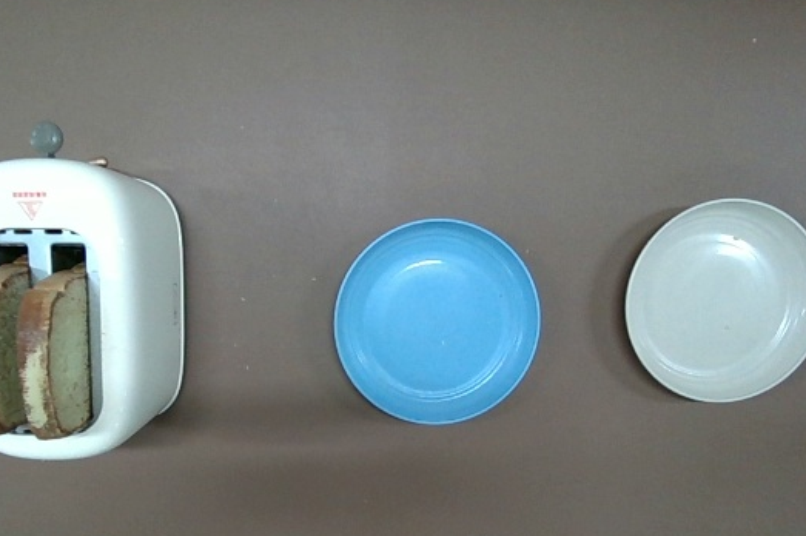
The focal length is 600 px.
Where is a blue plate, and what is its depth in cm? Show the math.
Pixel: (438, 319)
Edges: (333, 321), (540, 321)
Size in pixels = 540 - 333 = 207 px
True size ≈ 20.1 cm
Depth = focal length · true size / size in pixels = 600 · 20.1 / 207 = 58.3 cm
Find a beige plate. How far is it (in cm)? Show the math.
Pixel: (723, 301)
Edges: (722, 199), (722, 402)
Size in pixels = 402 - 199 = 203 px
True size ≈ 20.0 cm
Depth = focal length · true size / size in pixels = 600 · 20.0 / 203 = 59.1 cm
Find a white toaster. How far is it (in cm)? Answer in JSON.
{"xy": [133, 307], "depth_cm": 44.2}
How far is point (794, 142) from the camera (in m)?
0.58
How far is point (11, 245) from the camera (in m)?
0.44
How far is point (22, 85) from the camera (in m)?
0.57
